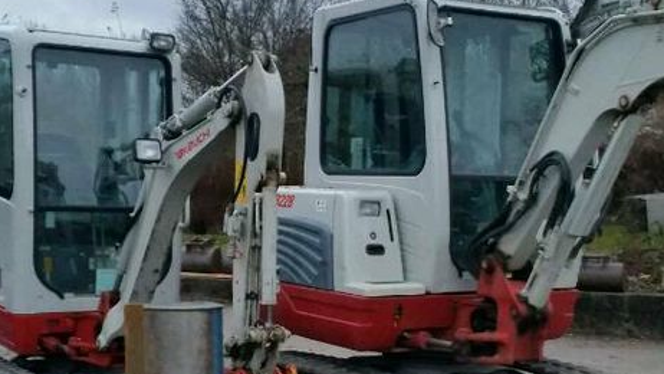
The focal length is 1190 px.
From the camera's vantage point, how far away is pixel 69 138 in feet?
26.1

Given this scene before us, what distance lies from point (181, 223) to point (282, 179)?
4.78 ft

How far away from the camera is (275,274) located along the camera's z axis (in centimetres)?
614

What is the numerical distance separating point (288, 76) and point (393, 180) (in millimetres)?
11685

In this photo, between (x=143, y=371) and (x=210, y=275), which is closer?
(x=143, y=371)

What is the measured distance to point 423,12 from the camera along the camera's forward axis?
694 centimetres

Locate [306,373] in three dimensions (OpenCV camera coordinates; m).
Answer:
(-0.16, 1.17, 7.49)

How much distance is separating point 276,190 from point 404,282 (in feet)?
4.29

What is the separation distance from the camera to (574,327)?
13.7 metres

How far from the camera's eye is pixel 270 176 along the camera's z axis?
20.0ft

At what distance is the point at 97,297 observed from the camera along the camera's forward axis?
794cm

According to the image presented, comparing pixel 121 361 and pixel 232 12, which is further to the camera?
pixel 232 12

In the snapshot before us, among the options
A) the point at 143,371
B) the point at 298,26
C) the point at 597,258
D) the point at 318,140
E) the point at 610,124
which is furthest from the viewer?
the point at 298,26

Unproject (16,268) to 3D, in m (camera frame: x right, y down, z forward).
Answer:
(-2.04, 0.53, 7.67)

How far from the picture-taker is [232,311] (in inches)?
242

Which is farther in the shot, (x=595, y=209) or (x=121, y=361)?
(x=121, y=361)

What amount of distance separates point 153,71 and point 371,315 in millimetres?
2587

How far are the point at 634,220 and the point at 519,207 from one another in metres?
13.8

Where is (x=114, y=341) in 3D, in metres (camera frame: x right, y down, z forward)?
(-1.39, 0.98, 7.55)

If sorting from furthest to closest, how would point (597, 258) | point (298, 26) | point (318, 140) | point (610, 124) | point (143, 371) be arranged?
point (298, 26) → point (597, 258) → point (318, 140) → point (610, 124) → point (143, 371)

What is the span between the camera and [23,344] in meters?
7.74

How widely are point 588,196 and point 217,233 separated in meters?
13.7

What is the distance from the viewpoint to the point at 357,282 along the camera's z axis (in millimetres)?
6937
